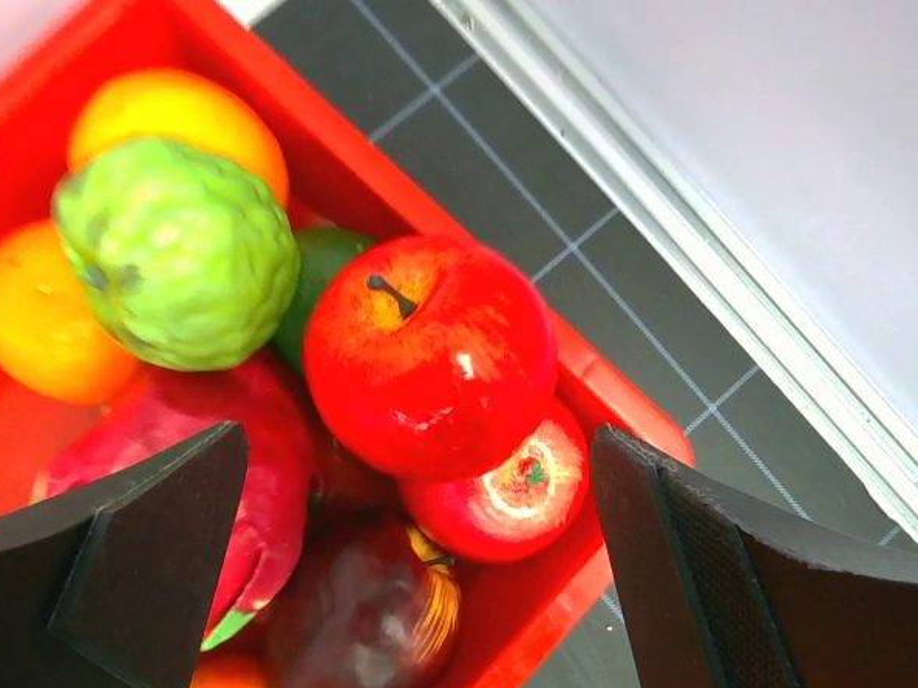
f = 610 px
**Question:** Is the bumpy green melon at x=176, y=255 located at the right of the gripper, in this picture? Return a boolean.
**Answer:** false

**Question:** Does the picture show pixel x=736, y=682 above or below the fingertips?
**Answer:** below

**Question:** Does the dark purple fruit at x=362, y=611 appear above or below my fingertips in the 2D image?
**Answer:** below

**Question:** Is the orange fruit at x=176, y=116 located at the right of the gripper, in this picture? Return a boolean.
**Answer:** false

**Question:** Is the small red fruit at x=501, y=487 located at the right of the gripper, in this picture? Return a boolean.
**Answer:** true

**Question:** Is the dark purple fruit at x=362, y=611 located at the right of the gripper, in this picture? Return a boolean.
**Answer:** false

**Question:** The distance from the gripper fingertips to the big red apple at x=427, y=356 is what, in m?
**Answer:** approximately 0.028 m

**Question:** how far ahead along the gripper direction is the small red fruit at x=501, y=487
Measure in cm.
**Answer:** approximately 2.8 cm

